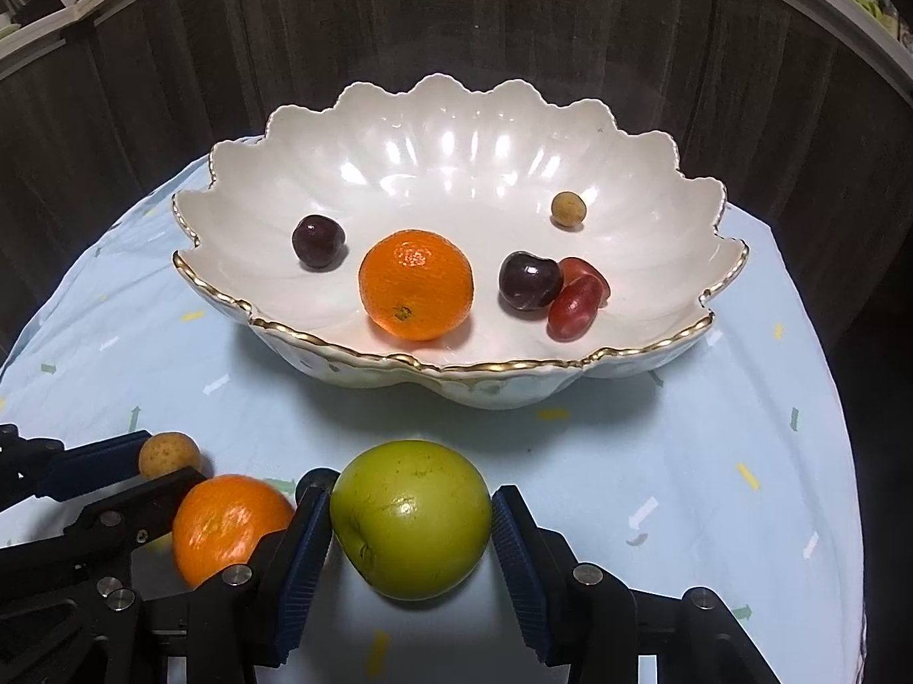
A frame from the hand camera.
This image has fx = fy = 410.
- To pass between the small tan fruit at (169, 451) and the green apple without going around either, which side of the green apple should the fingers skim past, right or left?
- Left
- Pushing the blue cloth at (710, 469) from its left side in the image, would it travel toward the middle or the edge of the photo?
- The edge
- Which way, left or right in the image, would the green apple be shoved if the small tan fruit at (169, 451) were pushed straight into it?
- Right
